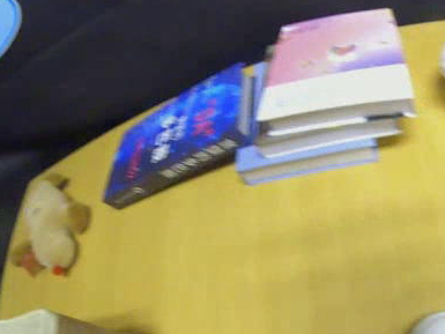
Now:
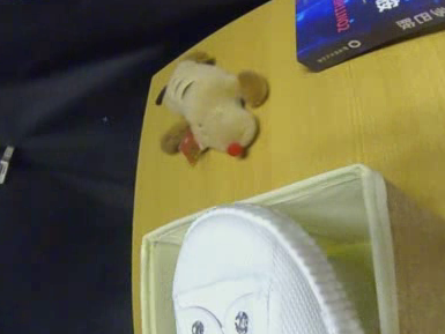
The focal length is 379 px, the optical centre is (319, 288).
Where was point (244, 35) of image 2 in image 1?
[88, 162]
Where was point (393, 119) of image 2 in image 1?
[150, 256]
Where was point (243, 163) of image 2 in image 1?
[65, 280]
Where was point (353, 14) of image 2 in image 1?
[140, 162]
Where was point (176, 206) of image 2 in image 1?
[22, 306]
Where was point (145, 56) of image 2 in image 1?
[26, 159]
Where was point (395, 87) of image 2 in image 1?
[158, 228]
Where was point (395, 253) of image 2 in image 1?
out of view
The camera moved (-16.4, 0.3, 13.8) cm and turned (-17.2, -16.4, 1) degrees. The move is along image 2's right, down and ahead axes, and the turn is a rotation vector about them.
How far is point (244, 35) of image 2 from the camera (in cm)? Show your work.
Match in image 1: (88, 162)
Lens distortion: too large to triangulate
Depth by eye ~ 48.1 cm
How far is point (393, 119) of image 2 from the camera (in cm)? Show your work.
Match in image 1: (150, 256)
Lens distortion: too large to triangulate
Depth by eye ~ 34.2 cm
